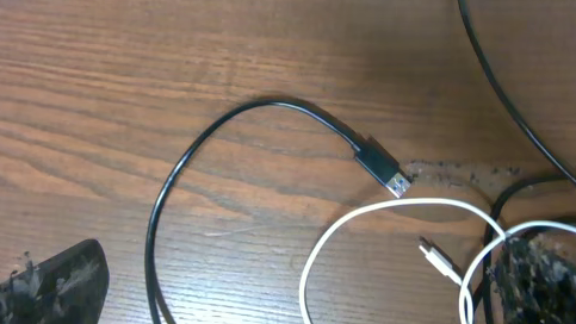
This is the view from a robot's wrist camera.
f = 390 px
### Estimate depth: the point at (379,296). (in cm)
Around 25.5 cm.

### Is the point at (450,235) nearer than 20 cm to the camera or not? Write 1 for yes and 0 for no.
0

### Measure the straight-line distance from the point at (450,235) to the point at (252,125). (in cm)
Around 15.2 cm.

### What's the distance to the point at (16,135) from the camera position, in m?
Around 0.290 m.

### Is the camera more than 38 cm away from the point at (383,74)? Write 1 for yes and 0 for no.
0

